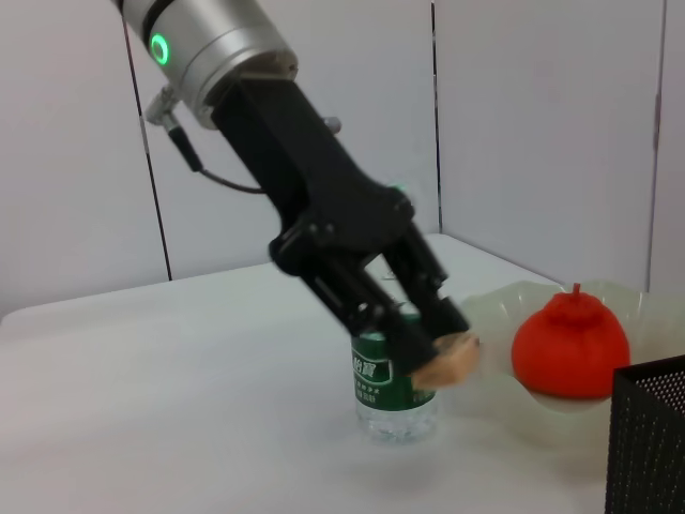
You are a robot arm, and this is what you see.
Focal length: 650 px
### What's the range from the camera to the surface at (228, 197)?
86.5 cm

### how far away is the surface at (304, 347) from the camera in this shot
62.6 cm

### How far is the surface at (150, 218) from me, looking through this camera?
84.0 cm

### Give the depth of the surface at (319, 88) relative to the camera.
86.4 cm

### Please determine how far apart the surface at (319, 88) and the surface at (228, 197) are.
18.9 cm

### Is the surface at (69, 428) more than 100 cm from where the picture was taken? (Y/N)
N

